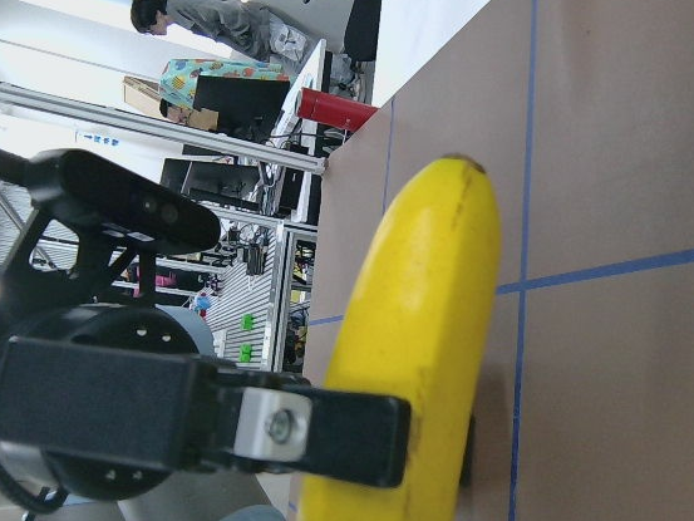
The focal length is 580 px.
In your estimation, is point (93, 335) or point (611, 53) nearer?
point (93, 335)

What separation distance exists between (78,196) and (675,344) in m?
0.42

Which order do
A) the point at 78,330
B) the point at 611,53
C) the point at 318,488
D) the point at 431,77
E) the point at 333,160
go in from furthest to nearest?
1. the point at 333,160
2. the point at 431,77
3. the point at 611,53
4. the point at 78,330
5. the point at 318,488

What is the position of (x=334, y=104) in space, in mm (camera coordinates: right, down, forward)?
(-27, -336, 1258)

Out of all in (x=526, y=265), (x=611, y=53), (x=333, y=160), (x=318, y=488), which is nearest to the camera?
(x=318, y=488)

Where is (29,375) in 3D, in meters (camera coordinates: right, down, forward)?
(-0.085, 0.031, 0.155)

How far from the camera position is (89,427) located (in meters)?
0.15

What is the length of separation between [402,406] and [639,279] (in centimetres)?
41.1

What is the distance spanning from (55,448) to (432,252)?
4.31 inches

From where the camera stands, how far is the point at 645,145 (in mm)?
491

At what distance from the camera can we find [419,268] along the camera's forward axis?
151mm

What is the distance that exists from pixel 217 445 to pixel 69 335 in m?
0.10

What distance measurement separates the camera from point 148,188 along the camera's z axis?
10.30 inches

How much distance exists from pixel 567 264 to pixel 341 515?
47.2cm

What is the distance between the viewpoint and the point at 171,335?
24.5 centimetres

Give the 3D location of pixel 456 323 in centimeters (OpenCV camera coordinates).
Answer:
(2.8, 1.6, 14.7)

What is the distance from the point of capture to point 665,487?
0.42 m

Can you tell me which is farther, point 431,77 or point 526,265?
point 431,77

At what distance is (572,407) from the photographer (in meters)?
0.52

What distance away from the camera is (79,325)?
0.22 m

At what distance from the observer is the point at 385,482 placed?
0.13m

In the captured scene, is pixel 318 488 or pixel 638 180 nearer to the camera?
pixel 318 488

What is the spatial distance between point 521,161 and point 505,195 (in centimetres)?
4.3
